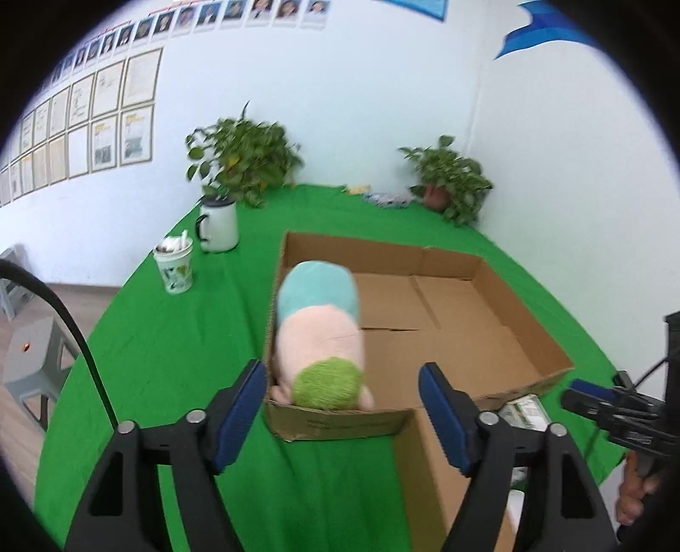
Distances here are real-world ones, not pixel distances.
pixel <480, 268> to pixel <313, 398> dist:
52 cm
the plush toy observed depth:
23 cm
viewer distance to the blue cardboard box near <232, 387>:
Not in the image
camera range to pixel <399, 207>:
108 cm
